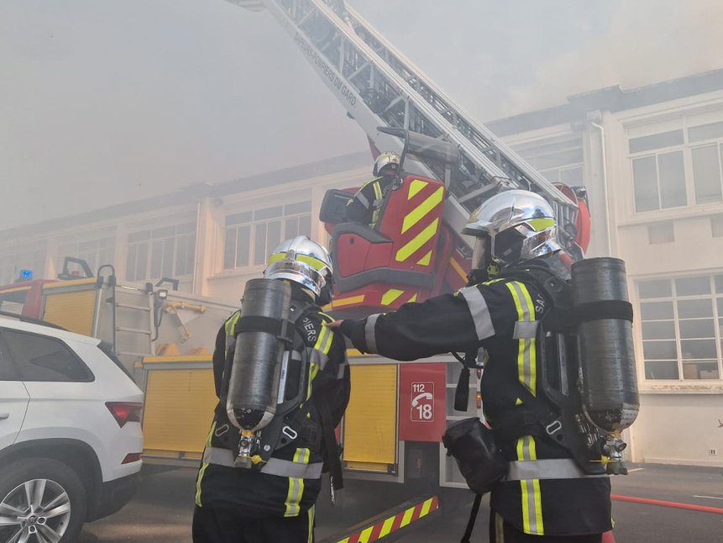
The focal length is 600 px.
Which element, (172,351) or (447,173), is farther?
(172,351)

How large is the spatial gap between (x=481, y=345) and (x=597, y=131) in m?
9.20

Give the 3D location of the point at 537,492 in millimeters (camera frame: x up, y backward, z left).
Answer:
(-650, -1713, -516)

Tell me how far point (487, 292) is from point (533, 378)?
0.99ft

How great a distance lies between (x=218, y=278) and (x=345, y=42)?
28.7 feet

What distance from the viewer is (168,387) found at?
192 inches

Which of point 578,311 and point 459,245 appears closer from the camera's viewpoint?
point 578,311

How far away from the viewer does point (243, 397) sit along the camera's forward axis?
2150mm

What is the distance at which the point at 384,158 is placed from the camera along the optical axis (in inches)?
187

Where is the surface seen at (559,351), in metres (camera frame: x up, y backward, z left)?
(-0.25, -1.83, -0.62)

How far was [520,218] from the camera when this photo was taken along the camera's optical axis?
2107mm

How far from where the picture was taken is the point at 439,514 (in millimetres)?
3700

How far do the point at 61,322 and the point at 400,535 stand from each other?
4.18 metres

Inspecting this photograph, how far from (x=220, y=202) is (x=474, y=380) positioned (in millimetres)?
7428

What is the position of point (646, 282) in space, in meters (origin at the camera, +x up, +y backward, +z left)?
(-0.19, -9.58, -4.75)

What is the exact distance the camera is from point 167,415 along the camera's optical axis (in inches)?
190

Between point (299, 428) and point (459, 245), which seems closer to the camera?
point (299, 428)

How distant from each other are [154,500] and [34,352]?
260 cm

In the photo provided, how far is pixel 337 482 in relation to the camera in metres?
2.43

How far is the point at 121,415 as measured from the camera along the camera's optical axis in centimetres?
397

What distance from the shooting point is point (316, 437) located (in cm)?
234

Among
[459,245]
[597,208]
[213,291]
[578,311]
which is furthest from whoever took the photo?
[213,291]

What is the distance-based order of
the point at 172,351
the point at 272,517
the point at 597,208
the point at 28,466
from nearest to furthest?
the point at 272,517 < the point at 28,466 < the point at 172,351 < the point at 597,208
